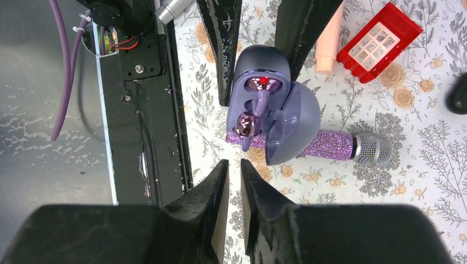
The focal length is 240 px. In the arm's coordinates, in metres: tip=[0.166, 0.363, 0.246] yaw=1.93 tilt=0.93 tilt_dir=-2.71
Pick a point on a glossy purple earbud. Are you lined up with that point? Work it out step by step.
Glossy purple earbud: at (246, 122)
Where the gripper would land if lowered straight down: (250, 153)
Offset right in the image: about 0.009 m
Offset up in the image: about 0.024 m
Image right, in the arm's axes = (cos(yaw), sin(yaw)) = (cos(1.93), sin(1.93)) = (-0.352, 0.936)
Image up, in the arm's axes = (-sin(yaw), cos(yaw)) = (-0.936, -0.352)
Move = offset right * image right + offset up * image up = 0.009 * (-0.352, 0.936) + 0.024 * (-0.936, -0.352) = (-0.026, 0.000) m
Goal = tip + move = (0.166, 0.363) + (-0.026, 0.000) = (0.140, 0.363) m
Length of the move = sqrt((-0.026)^2 + 0.000^2) = 0.026 m
Lined up (within 0.02 m)? 0.026 >= 0.02, so no
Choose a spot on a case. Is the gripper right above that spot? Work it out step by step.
Case: at (259, 72)
Where the gripper would land if lowered straight down: (250, 153)
Offset right in the image: about 0.017 m
Offset up in the image: about 0.044 m
Image right, in the arm's axes = (cos(yaw), sin(yaw)) = (cos(1.93), sin(1.93)) = (-0.352, 0.936)
Image up, in the arm's axes = (-sin(yaw), cos(yaw)) = (-0.936, -0.352)
Move = offset right * image right + offset up * image up = 0.017 * (-0.352, 0.936) + 0.044 * (-0.936, -0.352) = (-0.047, 0.000) m
Goal = tip + move = (0.166, 0.363) + (-0.047, 0.000) = (0.119, 0.363) m
Length of the move = sqrt((-0.047)^2 + 0.000^2) = 0.047 m
Lined up (within 0.02 m)? 0.047 >= 0.02, so no
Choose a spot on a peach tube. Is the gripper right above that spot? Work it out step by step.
Peach tube: at (329, 44)
Where the gripper would land if lowered straight down: (250, 153)
Offset right in the image: about 0.119 m
Offset up in the image: about 0.163 m
Image right, in the arm's axes = (cos(yaw), sin(yaw)) = (cos(1.93), sin(1.93)) = (-0.352, 0.936)
Image up, in the arm's axes = (-sin(yaw), cos(yaw)) = (-0.936, -0.352)
Move = offset right * image right + offset up * image up = 0.119 * (-0.352, 0.936) + 0.163 * (-0.936, -0.352) = (-0.194, 0.054) m
Goal = tip + move = (0.166, 0.363) + (-0.194, 0.054) = (-0.028, 0.417) m
Length of the move = sqrt((-0.194)^2 + 0.054^2) = 0.201 m
Lined up (within 0.02 m)? 0.201 >= 0.02, so no
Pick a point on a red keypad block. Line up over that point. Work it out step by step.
Red keypad block: at (380, 42)
Where the gripper would land if lowered straight down: (250, 153)
Offset right in the image: about 0.204 m
Offset up in the image: about 0.174 m
Image right, in the arm's axes = (cos(yaw), sin(yaw)) = (cos(1.93), sin(1.93)) = (-0.352, 0.936)
Image up, in the arm's axes = (-sin(yaw), cos(yaw)) = (-0.936, -0.352)
Move = offset right * image right + offset up * image up = 0.204 * (-0.352, 0.936) + 0.174 * (-0.936, -0.352) = (-0.235, 0.130) m
Goal = tip + move = (0.166, 0.363) + (-0.235, 0.130) = (-0.069, 0.493) m
Length of the move = sqrt((-0.235)^2 + 0.130^2) = 0.269 m
Already lined up (within 0.02 m)? 0.269 >= 0.02, so no
